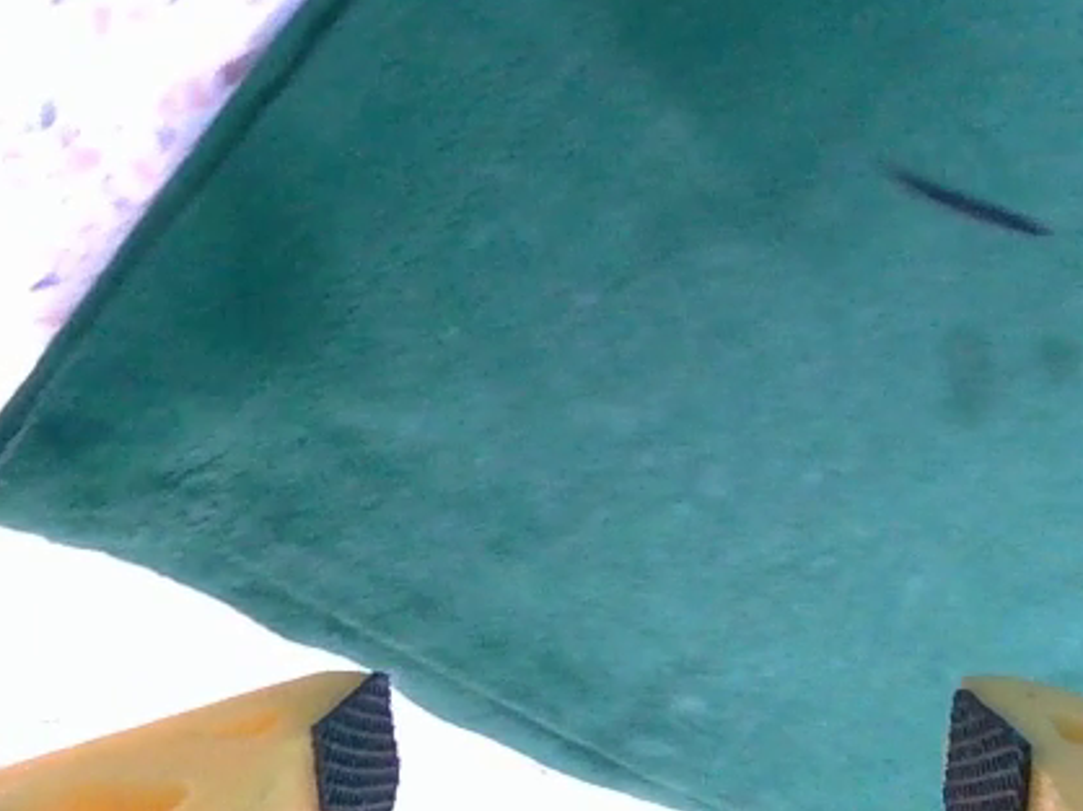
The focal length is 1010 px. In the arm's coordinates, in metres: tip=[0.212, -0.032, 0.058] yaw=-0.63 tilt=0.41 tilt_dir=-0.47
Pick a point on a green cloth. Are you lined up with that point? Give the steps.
Green cloth: at (537, 361)
Where the gripper would land: (524, 480)
Error right in the picture ≈ 0.003 m
Error up in the picture ≈ 0.017 m
Picture right, in the arm's axes = (cos(yaw), sin(yaw)) = (cos(-0.63), sin(-0.63)) = (0.808, -0.589)
Picture up, in the arm's axes = (-sin(yaw), cos(yaw)) = (0.589, 0.808)
Move = error right × picture right + error up × picture up = 0.003 × (0.808, -0.589) + 0.017 × (0.589, 0.808) = (0.012, 0.012) m
Target = tip + move = (0.212, -0.032) + (0.012, 0.012) = (0.224, -0.020) m
Distance to move = √(0.012² + 0.012²) = 0.017 m
Lined up (within 0.02 m)? 0.017 < 0.02, so yes
